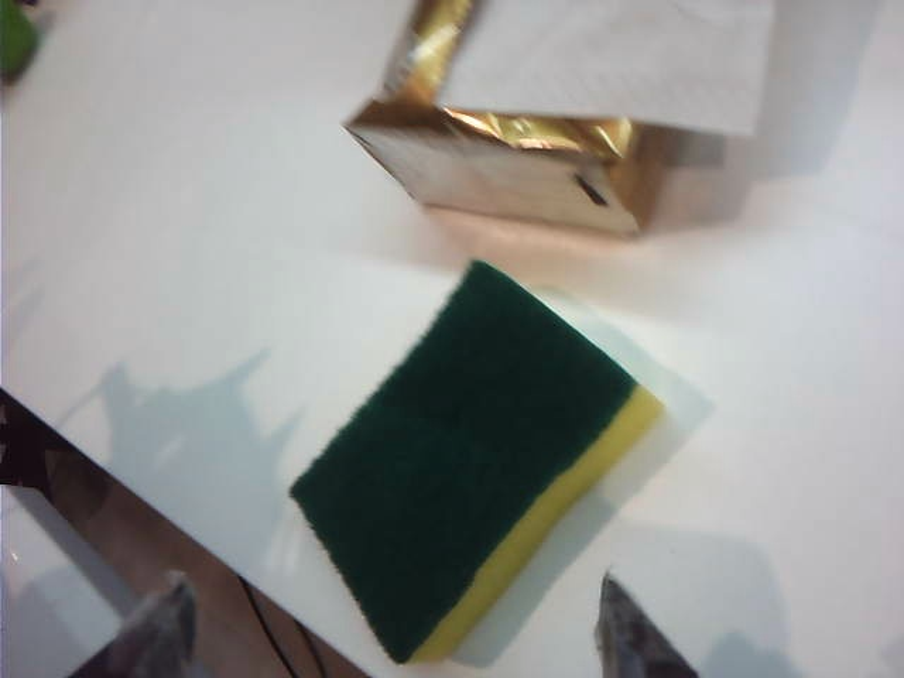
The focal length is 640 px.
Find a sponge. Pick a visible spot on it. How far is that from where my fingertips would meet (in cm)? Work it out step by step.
Where the fingertips would meet: pixel (399, 587), depth ~ 9.6 cm
Sponge: pixel (447, 479), depth ~ 18.9 cm
Ahead = object depth - fingertip depth = 18.9 - 9.6 = 9.3 cm
Right of the fingertips ~ 0.5 cm
Down from the fingertips ~ 0.5 cm
Total distance = sqrt(ahead**2 + right**2 + down**2) = sqrt(9.3**2 + 0.5**2 + 0.5**2) = 9.3 cm
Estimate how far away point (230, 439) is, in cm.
28.7
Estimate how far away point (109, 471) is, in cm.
32.9
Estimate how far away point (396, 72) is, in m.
0.20
